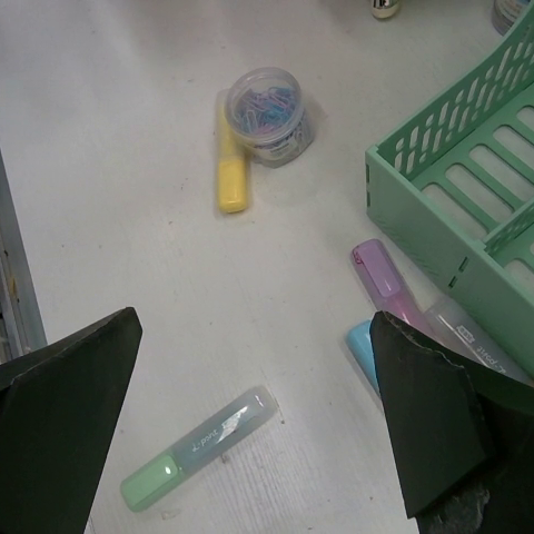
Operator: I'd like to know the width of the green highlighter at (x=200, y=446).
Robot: Around 0.024 m
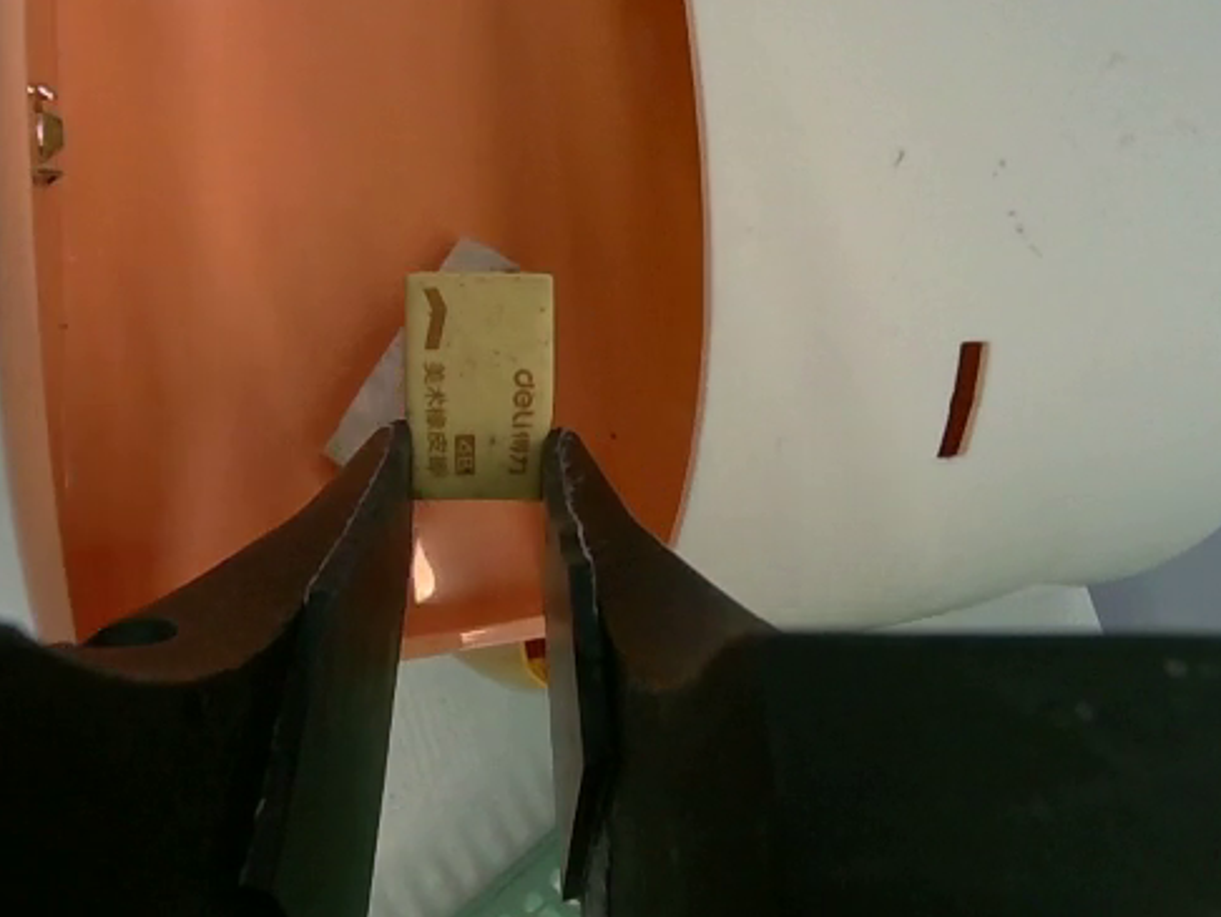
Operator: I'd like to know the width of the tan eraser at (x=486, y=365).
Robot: Around 0.021 m
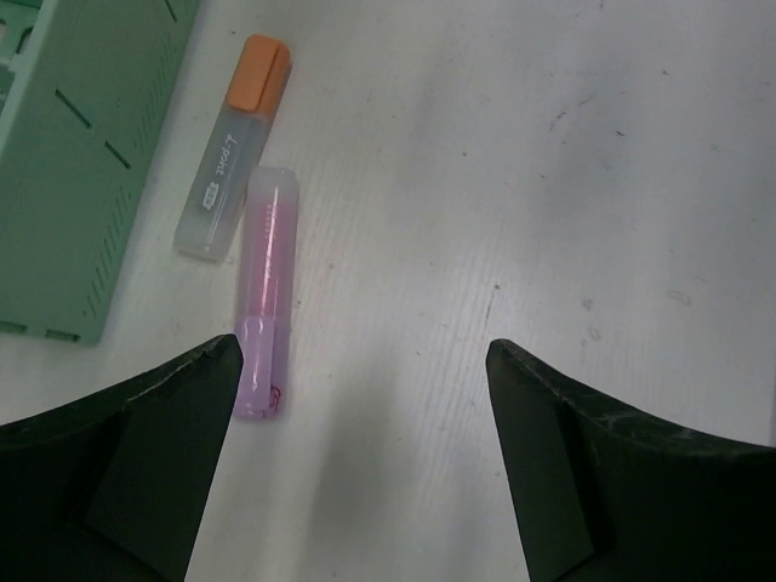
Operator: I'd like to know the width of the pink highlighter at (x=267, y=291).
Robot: Around 0.024 m
